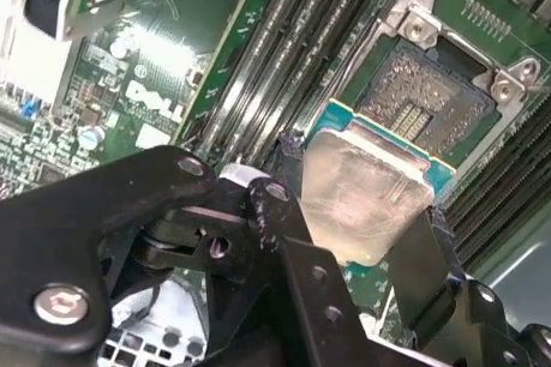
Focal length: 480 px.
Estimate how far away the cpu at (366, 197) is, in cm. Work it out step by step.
Real span ≈ 4.0 cm
Opposite edges: (302, 159), (409, 223)
Span in pixels = √((409 - 302)² + (223 - 159)²) = 125 px
Distance from the camera = focal length · real span / span in pixels = 480 · 4.0 / 125 = 15.4 cm
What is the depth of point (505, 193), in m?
0.229
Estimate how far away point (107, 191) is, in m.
0.084
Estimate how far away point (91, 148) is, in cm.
21.7
